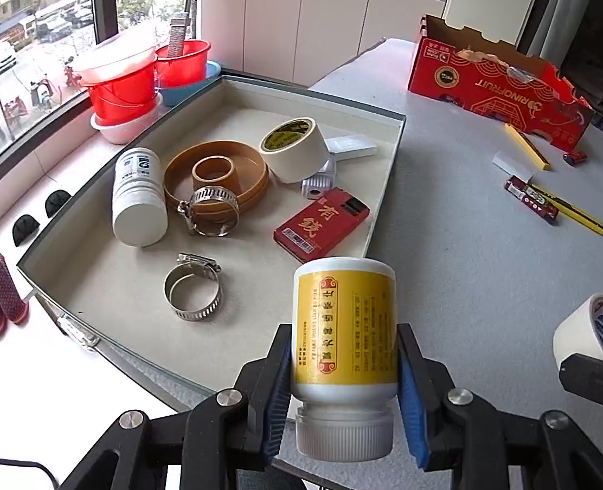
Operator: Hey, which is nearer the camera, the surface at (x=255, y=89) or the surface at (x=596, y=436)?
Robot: the surface at (x=596, y=436)
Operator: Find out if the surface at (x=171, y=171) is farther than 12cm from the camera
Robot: yes
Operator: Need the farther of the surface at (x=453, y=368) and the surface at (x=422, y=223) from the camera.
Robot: the surface at (x=422, y=223)
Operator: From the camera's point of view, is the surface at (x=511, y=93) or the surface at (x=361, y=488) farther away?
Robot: the surface at (x=511, y=93)
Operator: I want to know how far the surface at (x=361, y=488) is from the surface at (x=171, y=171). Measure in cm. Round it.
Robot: 25cm
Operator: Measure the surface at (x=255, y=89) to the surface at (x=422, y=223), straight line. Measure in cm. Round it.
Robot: 23cm
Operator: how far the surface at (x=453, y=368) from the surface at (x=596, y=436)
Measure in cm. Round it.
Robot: 14cm
